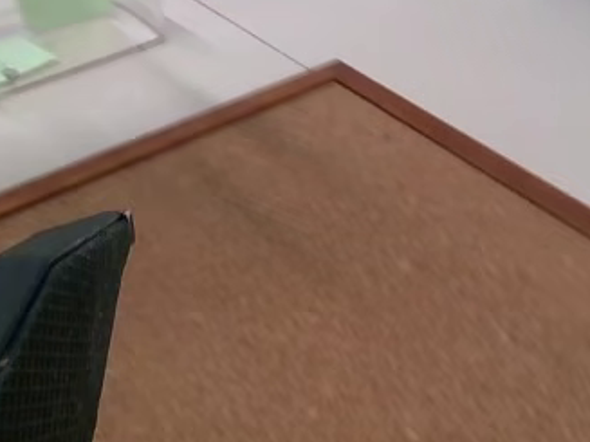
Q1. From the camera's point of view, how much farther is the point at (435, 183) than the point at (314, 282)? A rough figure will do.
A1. 56 mm

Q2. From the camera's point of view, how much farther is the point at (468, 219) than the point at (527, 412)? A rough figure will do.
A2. 85 mm

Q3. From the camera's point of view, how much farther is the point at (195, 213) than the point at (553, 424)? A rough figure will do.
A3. 90 mm

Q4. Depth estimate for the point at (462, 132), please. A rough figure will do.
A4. 408 mm

